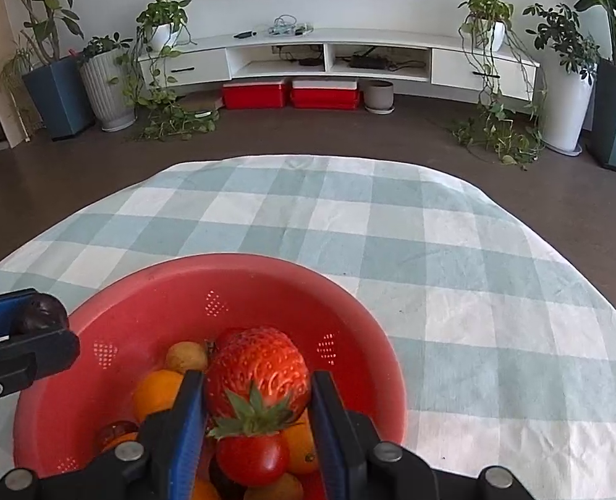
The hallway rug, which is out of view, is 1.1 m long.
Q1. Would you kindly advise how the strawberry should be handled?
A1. Please hold the strawberry with a light grip, as it is soft and bruises easily.

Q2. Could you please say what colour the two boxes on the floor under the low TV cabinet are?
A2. The two boxes are red with pale lids.

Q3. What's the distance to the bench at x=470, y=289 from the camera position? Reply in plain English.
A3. Relative to the camera, the bench at x=470, y=289 sits at a depth of 0.28 meters.

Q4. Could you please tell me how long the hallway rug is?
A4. The hallway rug is 1.1 m long.

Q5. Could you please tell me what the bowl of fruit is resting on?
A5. The bowl of fruit is resting on a table covered with a checked tablecloth.

